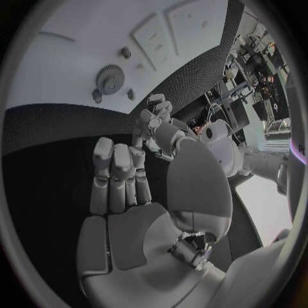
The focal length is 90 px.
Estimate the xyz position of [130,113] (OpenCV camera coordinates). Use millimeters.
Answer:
(-84, -131, 329)

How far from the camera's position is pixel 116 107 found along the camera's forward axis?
247 mm

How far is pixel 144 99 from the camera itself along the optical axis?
28.9 cm

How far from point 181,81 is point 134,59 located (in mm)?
226

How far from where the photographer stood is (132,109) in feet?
1.03

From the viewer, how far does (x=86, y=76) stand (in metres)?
0.11

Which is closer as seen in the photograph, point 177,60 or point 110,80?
point 110,80

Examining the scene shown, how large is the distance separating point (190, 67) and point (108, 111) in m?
0.30

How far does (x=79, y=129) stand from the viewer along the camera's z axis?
21.9cm

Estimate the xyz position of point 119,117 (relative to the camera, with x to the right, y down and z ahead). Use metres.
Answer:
(-0.124, -0.113, 0.314)

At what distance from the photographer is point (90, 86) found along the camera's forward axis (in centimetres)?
13.1

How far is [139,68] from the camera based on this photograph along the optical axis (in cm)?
16.2

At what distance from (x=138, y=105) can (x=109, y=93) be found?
6.35 inches

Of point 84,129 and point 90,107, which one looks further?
point 84,129

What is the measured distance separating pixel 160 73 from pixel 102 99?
167mm

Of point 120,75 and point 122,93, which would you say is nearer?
point 120,75

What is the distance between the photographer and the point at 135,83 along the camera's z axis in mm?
199

